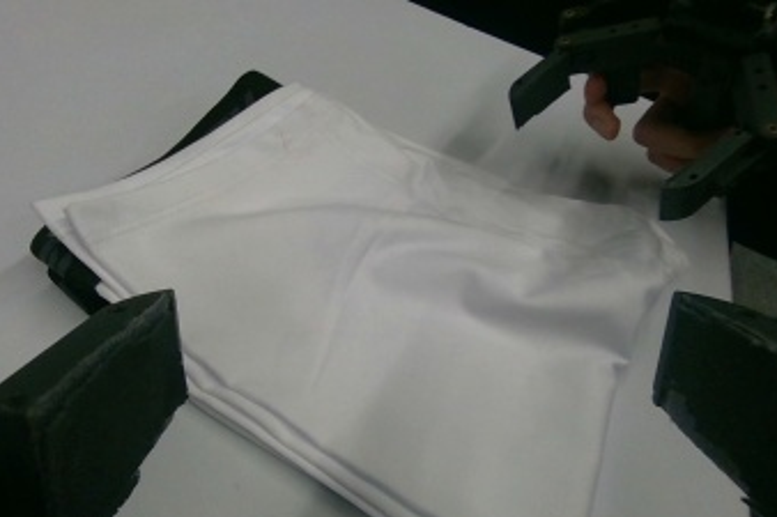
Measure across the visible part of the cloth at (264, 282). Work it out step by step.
Real size ≈ 24.0 cm
Opposite edges: (45, 201), (608, 410)
Size in the image = sqrt((608 - 45)^2 + (410 - 201)^2) = 601 px
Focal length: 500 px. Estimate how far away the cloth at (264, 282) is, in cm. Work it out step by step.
Distance from the camera = focal length * real size / size in the image = 500 * 24.0 / 601 = 20.0 cm
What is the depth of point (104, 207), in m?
0.197
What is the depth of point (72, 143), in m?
0.248
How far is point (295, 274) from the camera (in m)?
0.210
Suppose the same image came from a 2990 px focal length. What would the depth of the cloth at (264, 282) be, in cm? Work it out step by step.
Distance from the camera = focal length * real size / size in the image = 2990 * 24.0 / 601 = 119.4 cm
